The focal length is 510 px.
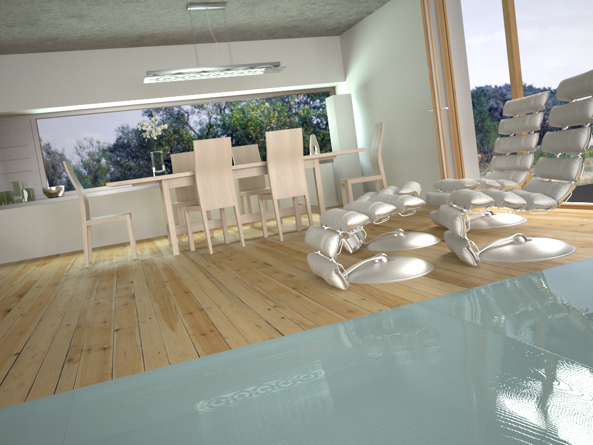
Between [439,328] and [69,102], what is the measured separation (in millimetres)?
5802

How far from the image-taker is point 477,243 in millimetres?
3409

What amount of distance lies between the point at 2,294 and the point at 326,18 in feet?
15.6

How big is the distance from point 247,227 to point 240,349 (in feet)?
14.2

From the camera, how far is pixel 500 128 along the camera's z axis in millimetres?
4354

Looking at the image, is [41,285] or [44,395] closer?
[44,395]

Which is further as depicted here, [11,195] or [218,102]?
[218,102]

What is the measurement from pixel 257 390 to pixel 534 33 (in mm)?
4068

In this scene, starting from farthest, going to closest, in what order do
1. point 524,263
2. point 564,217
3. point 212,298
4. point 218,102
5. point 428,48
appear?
point 218,102, point 428,48, point 564,217, point 212,298, point 524,263

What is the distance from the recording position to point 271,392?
1594mm

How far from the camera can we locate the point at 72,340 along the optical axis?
2.48 metres

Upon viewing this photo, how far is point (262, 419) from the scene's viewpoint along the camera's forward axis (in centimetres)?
143

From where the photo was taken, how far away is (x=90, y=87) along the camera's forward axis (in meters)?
6.42

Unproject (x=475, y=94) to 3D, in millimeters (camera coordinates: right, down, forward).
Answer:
(6425, -4046, 18401)

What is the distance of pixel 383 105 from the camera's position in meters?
6.64

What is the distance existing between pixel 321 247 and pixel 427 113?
11.7 feet

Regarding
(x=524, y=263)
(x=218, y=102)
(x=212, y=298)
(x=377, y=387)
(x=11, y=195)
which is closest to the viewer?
(x=377, y=387)

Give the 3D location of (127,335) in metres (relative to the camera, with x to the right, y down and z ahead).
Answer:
(-0.80, 0.61, 2.43)

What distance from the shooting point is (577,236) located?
3.21 meters

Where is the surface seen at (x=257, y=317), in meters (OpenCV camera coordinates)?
(-0.18, 0.52, 2.42)

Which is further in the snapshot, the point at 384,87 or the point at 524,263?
the point at 384,87

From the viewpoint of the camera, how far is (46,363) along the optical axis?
2.19 meters

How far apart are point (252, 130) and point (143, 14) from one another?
2.56 meters
